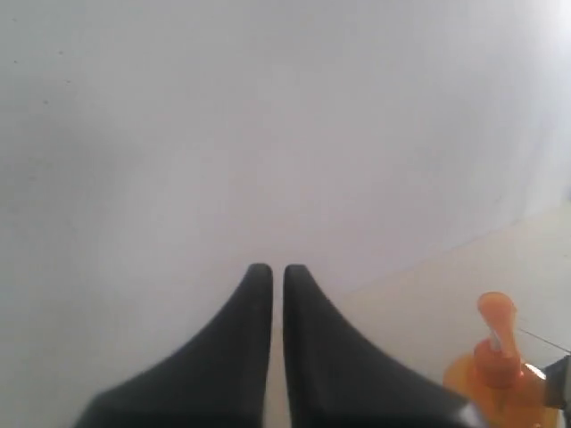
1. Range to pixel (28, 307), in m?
I'd estimate 0.451 metres.
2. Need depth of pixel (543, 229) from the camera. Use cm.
The depth is 135.2 centimetres.
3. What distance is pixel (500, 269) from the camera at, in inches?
It's 41.9 inches away.
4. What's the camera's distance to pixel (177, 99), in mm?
I'd say 495 millimetres.
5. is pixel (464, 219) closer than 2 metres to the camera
yep
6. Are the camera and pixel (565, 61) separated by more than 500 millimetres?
yep
